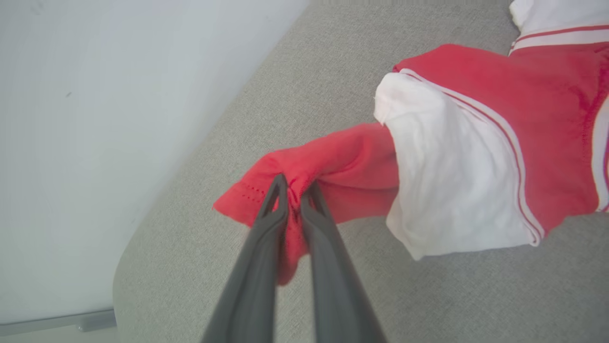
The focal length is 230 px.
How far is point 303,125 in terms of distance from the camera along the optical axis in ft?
1.022

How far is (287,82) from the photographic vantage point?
0.358m

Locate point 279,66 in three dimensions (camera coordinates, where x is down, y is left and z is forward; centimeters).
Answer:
(-16.4, 3.9, 38.8)

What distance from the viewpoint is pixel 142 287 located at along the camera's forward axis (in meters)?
0.375

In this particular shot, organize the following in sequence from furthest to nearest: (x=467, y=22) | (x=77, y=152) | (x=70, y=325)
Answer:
(x=70, y=325), (x=77, y=152), (x=467, y=22)

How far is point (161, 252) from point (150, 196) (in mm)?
289

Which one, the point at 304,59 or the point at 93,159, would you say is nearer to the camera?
the point at 304,59

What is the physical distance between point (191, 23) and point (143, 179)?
380mm

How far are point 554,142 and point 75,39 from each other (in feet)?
2.044

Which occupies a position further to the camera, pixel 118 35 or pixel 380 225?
pixel 118 35

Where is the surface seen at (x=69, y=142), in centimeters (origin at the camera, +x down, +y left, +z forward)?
(-4.3, 44.8, 42.9)

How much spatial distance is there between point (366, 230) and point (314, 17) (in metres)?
0.352

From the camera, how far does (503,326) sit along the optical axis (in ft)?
0.589

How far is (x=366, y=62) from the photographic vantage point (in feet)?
0.974

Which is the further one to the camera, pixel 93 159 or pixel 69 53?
pixel 93 159

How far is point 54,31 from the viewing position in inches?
13.34

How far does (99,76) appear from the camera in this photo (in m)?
0.408

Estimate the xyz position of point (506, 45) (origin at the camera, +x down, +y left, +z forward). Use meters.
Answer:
(-0.123, -0.210, 0.229)

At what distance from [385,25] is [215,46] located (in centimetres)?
37.4

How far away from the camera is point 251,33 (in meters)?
0.544

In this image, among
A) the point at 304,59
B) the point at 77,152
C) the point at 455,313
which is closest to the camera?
the point at 455,313

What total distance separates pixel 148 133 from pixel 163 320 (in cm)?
38.0

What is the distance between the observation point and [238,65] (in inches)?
22.29
